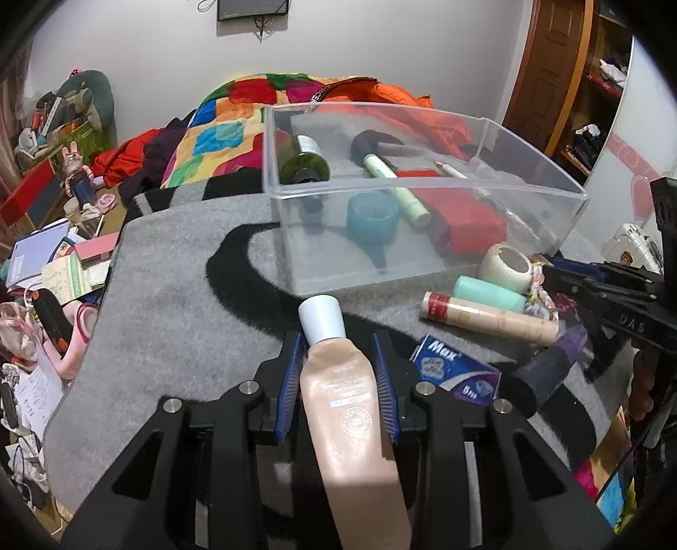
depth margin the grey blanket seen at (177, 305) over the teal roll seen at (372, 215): 2.0 centimeters
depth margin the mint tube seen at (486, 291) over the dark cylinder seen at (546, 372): 4.6 centimeters
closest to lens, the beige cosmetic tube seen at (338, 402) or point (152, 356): the beige cosmetic tube seen at (338, 402)
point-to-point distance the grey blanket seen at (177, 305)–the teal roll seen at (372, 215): 12.4 centimeters
